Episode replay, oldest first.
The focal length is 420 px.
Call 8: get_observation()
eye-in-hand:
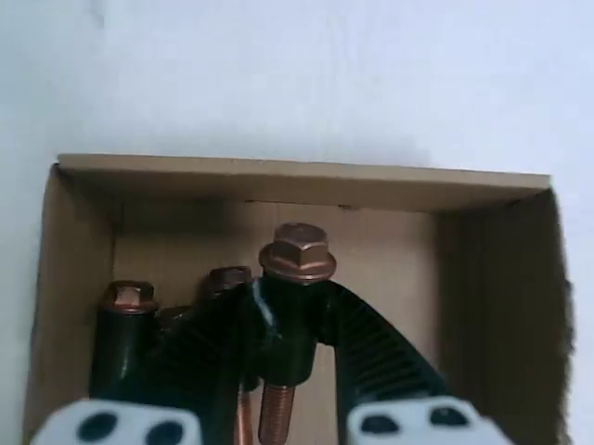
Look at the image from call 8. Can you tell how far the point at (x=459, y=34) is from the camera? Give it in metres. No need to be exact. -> roughly 0.21 meters
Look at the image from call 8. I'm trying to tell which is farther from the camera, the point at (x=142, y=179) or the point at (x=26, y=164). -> the point at (x=26, y=164)
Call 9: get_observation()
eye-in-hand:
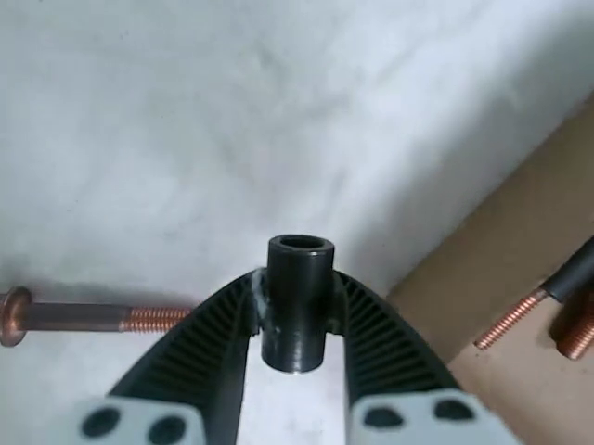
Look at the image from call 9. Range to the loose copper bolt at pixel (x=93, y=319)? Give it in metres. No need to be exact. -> roughly 0.15 meters
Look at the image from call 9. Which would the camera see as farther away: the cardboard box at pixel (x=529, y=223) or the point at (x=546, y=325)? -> the point at (x=546, y=325)
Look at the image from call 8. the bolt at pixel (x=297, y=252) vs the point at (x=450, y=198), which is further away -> the point at (x=450, y=198)
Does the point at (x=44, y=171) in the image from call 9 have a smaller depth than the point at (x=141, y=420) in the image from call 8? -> no
